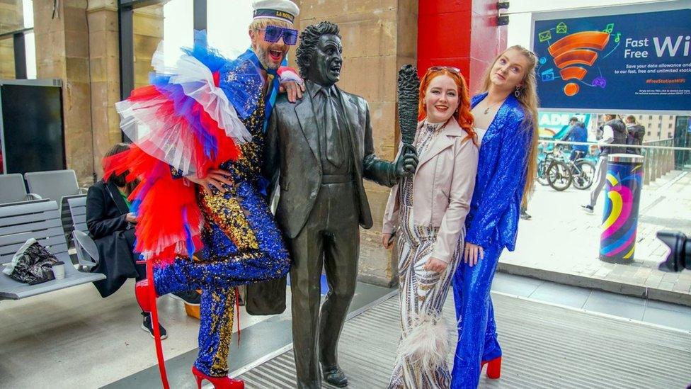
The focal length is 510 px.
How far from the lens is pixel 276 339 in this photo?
11.4ft

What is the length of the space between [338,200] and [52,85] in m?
5.96

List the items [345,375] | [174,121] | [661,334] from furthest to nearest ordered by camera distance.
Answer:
[661,334], [345,375], [174,121]

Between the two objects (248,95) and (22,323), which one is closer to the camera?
(248,95)

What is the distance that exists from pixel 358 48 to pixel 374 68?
230 mm

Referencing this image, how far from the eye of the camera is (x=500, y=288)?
15.2ft

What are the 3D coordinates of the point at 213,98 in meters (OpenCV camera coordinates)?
(-0.52, -0.38, 2.04)

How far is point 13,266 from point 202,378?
5.61 feet

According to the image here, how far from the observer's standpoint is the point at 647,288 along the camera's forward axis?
4.42 meters

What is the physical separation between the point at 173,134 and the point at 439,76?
115 cm

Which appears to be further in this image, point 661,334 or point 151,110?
point 661,334

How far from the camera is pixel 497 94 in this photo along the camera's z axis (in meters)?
2.48

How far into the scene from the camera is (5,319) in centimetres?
382

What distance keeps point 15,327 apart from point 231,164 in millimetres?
2583

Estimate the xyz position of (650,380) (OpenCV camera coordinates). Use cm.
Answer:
(174, 106, 294)

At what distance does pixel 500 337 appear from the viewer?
3.48m

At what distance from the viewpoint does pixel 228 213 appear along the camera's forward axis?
7.40ft

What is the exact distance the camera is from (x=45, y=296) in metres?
4.30

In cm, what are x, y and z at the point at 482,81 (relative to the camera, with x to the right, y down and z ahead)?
(72, -59, 271)

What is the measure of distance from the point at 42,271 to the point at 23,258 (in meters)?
0.15

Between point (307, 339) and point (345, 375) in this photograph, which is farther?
point (345, 375)

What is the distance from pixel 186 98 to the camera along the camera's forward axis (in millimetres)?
2080

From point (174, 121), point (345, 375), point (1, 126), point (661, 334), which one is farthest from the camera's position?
point (1, 126)
